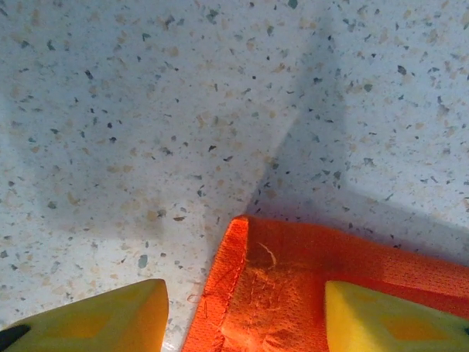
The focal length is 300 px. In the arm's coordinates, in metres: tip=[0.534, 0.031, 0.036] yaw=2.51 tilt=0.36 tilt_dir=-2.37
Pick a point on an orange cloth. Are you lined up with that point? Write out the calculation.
Orange cloth: pixel (259, 319)
Spot straight below the gripper: (242, 286)
Error right in the image ≈ 0.005 m
Error up in the image ≈ -0.011 m
Image right, in the arm's axes = (cos(yaw), sin(yaw)) = (cos(2.51), sin(2.51)) = (-0.807, 0.590)
Image up, in the arm's axes = (-sin(yaw), cos(yaw)) = (-0.590, -0.807)
Move = error right × image right + error up × image up = 0.005 × (-0.807, 0.590) + (-0.011) × (-0.590, -0.807) = (0.002, 0.012) m
New position = tip + move = (0.534, 0.031) + (0.002, 0.012) = (0.536, 0.043) m
Distance to move = √(0.002² + 0.012²) = 0.012 m
Lined up (within 0.02 m)? 0.012 < 0.02, so yes
